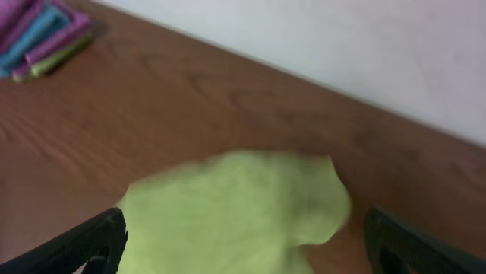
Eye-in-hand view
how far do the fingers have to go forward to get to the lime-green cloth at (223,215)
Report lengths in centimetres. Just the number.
20.8
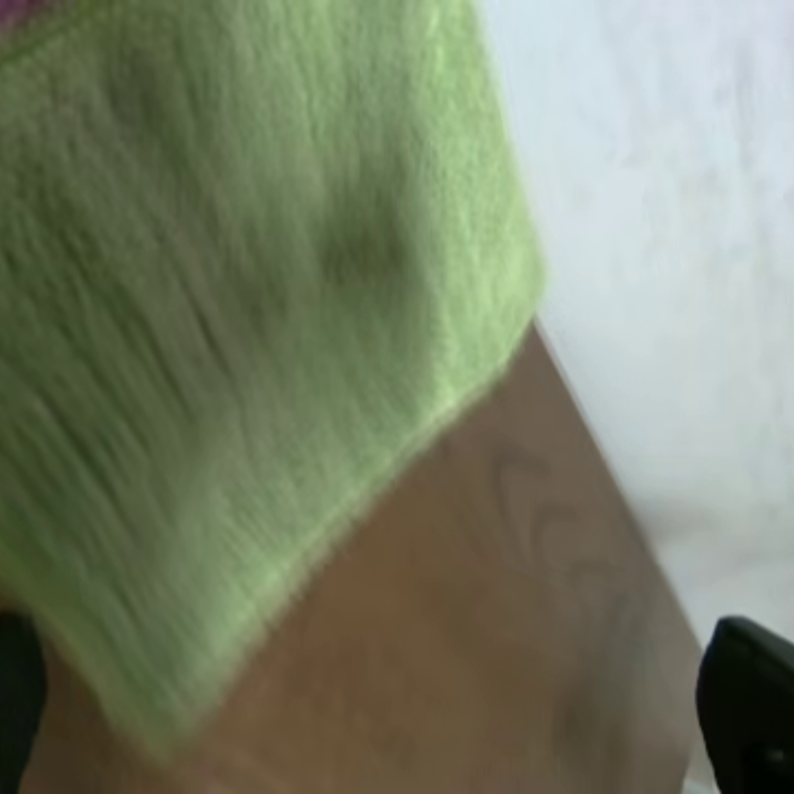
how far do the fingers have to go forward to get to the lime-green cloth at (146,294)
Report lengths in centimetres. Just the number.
5.0
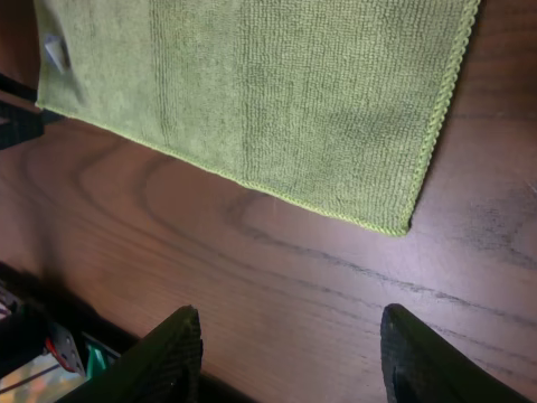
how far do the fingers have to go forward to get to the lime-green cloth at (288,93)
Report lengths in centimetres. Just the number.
10.5
